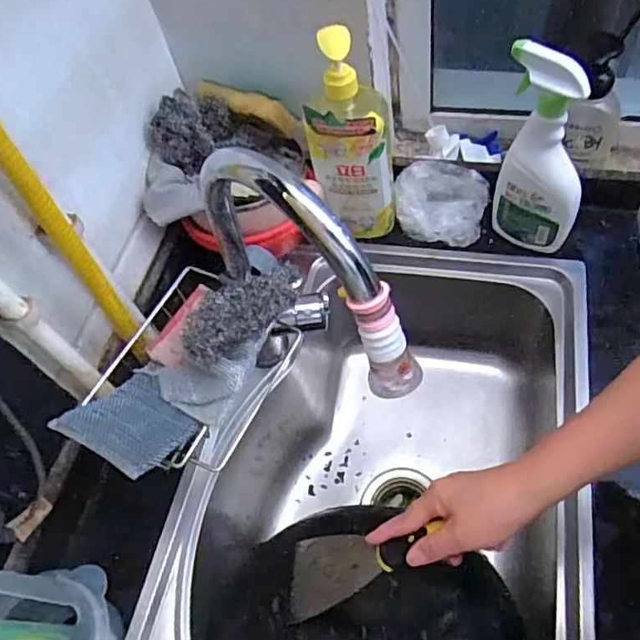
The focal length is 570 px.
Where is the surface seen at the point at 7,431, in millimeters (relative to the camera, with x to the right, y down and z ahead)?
(-271, 98, 533)

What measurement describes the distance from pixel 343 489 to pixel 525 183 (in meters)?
0.468

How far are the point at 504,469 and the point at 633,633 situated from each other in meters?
0.218

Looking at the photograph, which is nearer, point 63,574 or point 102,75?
point 63,574

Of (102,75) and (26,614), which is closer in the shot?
(26,614)

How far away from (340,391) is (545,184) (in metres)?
0.404

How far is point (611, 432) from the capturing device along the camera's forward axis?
0.375 m

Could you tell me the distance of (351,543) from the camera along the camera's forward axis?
1.634ft

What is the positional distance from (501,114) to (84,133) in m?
0.558

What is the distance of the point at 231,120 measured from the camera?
2.286 ft

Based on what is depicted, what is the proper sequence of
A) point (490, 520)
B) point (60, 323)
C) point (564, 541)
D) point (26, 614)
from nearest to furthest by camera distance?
1. point (490, 520)
2. point (26, 614)
3. point (564, 541)
4. point (60, 323)

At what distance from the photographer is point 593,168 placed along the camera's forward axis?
0.722m

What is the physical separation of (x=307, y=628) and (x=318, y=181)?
48.1cm

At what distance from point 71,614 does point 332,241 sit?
1.221ft

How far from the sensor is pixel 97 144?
62.6 centimetres

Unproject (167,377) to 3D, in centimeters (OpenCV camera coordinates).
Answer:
(-13.5, 5.2, 53.2)

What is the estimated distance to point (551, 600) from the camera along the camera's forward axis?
19.88 inches

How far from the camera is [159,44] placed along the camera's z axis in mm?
681

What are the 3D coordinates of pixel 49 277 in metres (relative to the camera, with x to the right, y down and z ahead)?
(-0.250, -0.039, 0.566)

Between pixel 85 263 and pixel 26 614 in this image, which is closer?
pixel 26 614

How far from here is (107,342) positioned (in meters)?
0.656

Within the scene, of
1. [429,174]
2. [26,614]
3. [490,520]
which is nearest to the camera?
[490,520]

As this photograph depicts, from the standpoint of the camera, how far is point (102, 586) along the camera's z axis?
52.6cm
